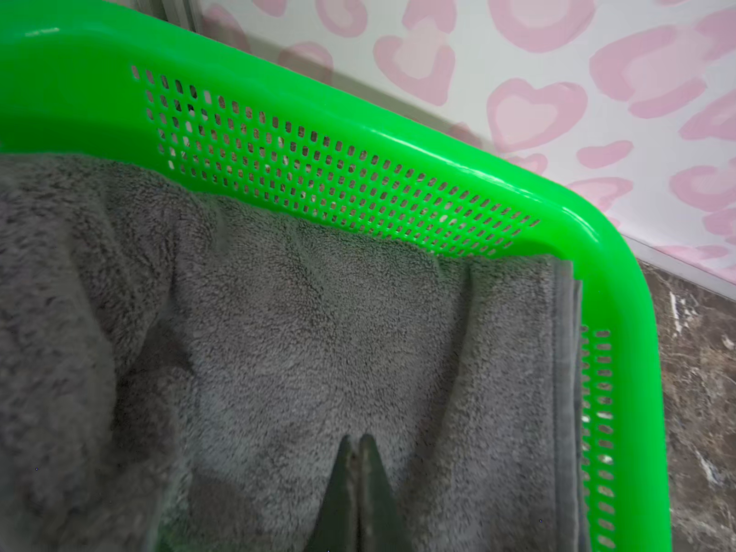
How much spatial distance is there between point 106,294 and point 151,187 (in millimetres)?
57

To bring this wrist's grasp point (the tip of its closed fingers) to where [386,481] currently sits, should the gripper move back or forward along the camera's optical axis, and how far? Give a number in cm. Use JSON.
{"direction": "back", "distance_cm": 2.0}

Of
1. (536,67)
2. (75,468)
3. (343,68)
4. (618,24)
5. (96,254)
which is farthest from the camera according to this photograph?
(343,68)

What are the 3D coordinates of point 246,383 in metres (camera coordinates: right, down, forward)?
(-0.067, 0.055, 0.166)

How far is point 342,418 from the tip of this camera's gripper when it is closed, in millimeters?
86

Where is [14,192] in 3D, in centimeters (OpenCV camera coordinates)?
(-12.4, -2.7, 10.2)

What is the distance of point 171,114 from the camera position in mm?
171

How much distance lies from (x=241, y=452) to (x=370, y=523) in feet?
0.424

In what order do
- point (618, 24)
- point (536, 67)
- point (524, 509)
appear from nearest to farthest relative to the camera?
point (524, 509) < point (618, 24) < point (536, 67)

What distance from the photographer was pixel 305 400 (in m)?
0.173

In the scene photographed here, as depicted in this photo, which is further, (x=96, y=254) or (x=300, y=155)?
(x=300, y=155)

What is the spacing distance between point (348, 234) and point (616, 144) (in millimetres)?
239

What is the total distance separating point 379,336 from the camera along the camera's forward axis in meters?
0.203

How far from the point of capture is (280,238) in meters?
0.189

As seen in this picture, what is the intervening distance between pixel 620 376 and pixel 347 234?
17.9 centimetres

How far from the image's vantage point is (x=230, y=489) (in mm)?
160

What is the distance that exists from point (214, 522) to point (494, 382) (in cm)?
16.3

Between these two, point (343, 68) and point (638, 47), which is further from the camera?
point (343, 68)

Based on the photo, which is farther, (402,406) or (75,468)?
(402,406)

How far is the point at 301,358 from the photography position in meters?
0.176

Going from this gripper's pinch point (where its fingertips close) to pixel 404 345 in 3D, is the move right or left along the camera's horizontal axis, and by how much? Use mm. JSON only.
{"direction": "right", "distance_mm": 28}

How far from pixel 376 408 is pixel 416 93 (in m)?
0.236

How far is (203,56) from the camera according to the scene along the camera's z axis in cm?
14.6

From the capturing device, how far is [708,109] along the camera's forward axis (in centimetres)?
22.8

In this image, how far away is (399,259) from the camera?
0.221 meters

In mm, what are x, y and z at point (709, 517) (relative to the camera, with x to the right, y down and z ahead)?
(299, 198, 286)

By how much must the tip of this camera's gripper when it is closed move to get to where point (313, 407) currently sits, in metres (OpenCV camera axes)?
(-0.026, 0.018, 0.079)
